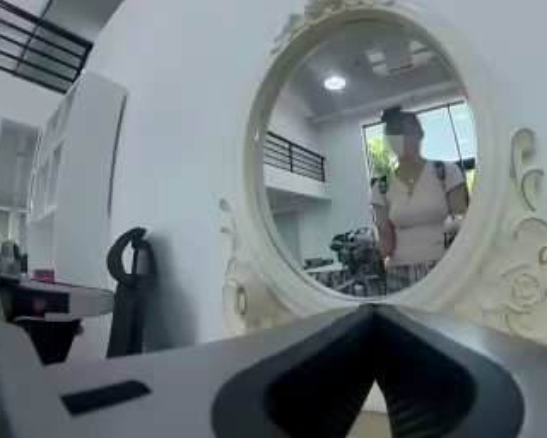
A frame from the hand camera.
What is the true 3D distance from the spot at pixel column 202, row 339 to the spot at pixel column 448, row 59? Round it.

Looks like 0.88 metres.

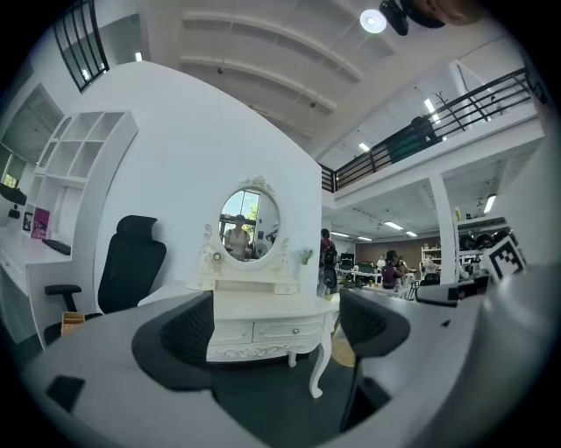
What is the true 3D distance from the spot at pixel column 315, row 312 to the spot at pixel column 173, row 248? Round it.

Looks like 0.97 metres.

